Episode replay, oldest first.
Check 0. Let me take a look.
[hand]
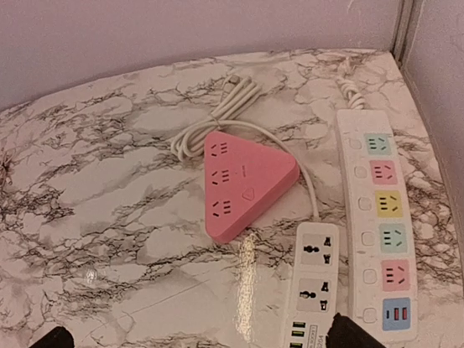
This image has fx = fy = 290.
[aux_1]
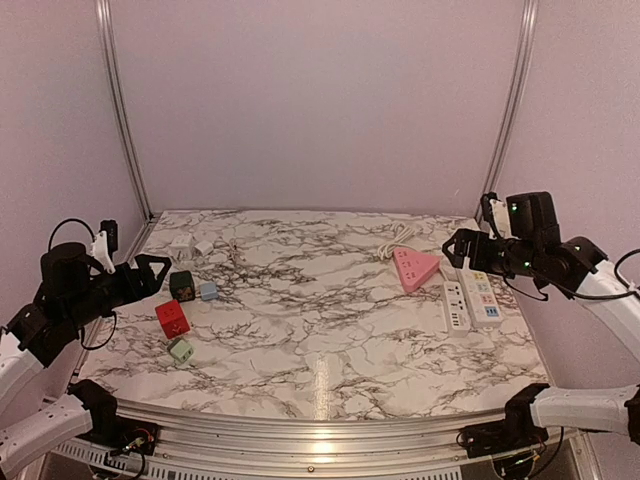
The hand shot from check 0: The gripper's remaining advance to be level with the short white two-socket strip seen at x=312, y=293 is 0.139 m.
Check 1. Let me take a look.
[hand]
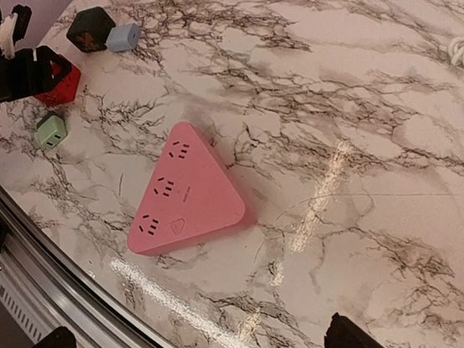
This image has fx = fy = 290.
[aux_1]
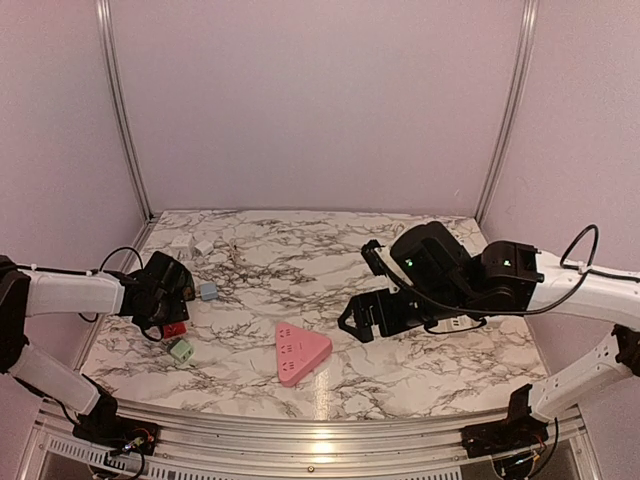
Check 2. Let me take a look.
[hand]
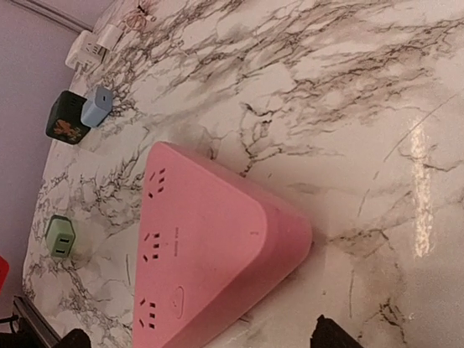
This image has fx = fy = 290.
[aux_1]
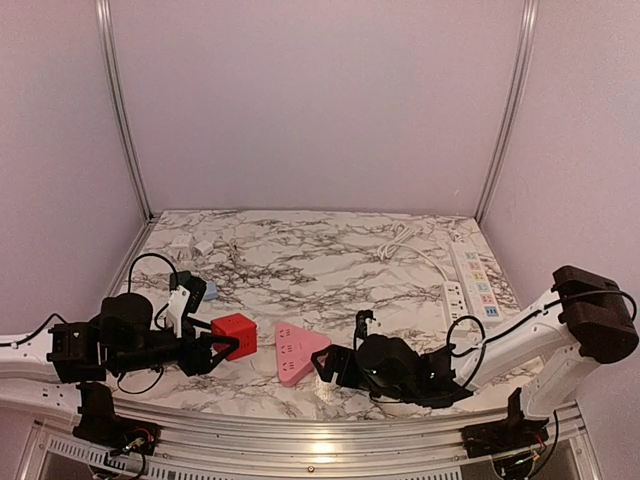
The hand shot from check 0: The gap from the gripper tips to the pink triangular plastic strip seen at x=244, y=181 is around 0.261 m.
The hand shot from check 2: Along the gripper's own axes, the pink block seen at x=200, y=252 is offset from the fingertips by 0.002 m to the right, 0.007 m up and 0.047 m forward.
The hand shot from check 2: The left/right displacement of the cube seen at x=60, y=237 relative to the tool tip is 0.169 m to the left.
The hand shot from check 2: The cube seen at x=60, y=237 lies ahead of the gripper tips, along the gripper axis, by 0.224 m.
